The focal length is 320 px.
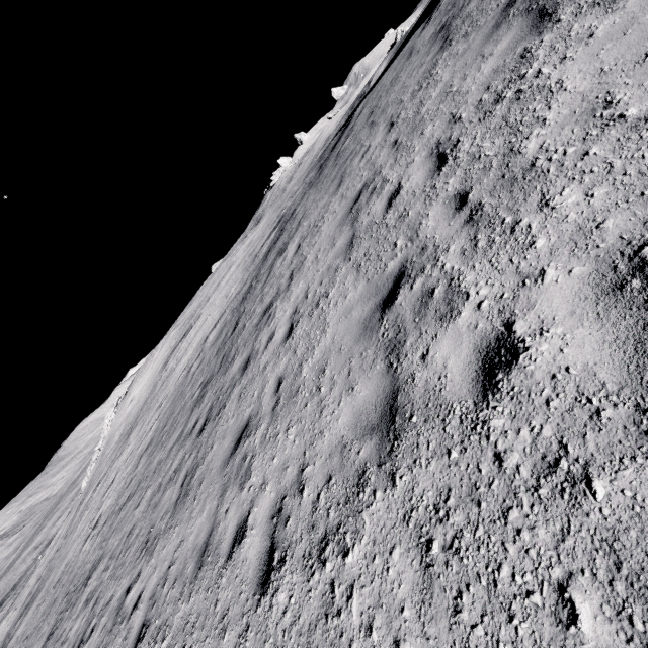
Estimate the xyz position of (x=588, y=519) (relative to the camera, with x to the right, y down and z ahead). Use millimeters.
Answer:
(1373, 1016, 1680)

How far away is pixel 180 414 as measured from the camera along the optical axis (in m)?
12.3

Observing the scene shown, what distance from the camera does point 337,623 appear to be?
2.57 metres

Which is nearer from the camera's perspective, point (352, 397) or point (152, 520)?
point (352, 397)

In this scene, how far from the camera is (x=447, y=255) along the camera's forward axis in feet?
12.1

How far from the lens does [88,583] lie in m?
10.9

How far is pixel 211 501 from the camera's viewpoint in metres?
5.83

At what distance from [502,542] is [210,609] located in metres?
4.09

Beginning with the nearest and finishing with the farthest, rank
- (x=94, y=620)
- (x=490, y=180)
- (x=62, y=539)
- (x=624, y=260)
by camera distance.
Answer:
(x=624, y=260), (x=490, y=180), (x=94, y=620), (x=62, y=539)

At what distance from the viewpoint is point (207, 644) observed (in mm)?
3830

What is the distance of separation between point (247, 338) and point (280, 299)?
1.80 metres

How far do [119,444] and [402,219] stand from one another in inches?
1163

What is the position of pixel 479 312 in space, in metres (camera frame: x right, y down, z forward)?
(1.40, -0.10, 2.91)

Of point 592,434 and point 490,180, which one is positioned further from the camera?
point 490,180

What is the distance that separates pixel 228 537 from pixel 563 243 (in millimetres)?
5387

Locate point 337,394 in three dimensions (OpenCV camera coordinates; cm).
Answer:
(18, 91, 418)

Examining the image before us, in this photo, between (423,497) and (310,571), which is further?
(310,571)

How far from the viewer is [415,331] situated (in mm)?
3508

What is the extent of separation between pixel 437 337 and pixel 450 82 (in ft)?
19.2

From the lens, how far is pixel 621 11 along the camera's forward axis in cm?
330

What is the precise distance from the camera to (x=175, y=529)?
665cm

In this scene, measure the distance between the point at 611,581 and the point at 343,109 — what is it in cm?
3822

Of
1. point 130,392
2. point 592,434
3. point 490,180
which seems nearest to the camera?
point 592,434
